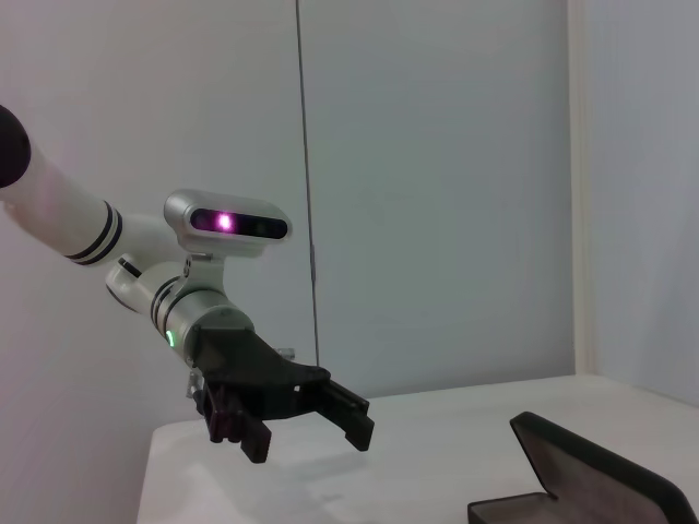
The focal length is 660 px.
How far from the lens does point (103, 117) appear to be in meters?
0.748

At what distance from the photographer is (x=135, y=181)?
0.765 metres

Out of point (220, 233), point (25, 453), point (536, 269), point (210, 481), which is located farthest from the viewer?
point (536, 269)

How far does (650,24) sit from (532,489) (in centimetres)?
56.5

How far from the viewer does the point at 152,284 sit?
53.5cm

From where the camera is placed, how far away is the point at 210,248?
504 millimetres

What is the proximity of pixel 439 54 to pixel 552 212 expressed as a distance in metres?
0.276

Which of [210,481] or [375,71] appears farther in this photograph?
[375,71]

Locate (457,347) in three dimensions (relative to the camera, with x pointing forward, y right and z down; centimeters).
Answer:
(92.0, 13.9, 11.7)

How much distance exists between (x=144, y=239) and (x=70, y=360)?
0.287 metres

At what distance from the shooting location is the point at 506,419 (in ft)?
2.530

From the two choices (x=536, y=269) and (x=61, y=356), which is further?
(x=536, y=269)

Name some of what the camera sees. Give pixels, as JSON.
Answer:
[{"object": "case", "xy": [595, 475]}]

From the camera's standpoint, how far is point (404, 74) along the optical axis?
0.853 meters

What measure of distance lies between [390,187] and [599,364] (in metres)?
0.396

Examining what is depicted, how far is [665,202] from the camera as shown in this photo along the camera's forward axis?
0.799 meters

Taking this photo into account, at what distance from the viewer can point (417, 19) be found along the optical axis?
84.9cm

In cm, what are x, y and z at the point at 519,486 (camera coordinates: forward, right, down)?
(58.9, 14.4, 19.7)
